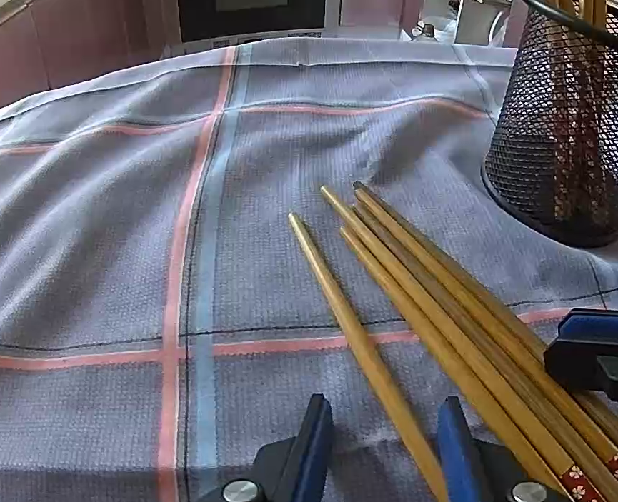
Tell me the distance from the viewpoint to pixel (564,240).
Estimated at 17.2 centimeters.
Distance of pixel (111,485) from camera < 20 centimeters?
yep
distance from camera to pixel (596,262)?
16.1 centimeters.
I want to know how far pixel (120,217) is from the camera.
I'd say 18.4 centimeters.
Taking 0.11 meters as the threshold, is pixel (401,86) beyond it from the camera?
yep
